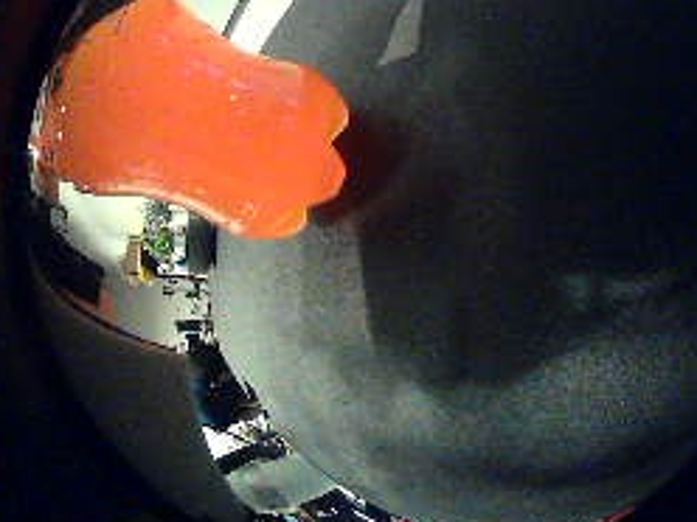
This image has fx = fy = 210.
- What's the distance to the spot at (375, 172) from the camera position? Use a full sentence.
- The picture puts the spot at (375, 172) at a depth of 7.6 cm.
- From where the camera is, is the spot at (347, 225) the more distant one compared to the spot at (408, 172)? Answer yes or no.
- yes
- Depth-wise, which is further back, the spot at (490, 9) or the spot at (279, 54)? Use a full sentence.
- Comparing the spot at (490, 9) with the spot at (279, 54), the object at greater depth is the spot at (279, 54).
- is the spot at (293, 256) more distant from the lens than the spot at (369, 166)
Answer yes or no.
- yes
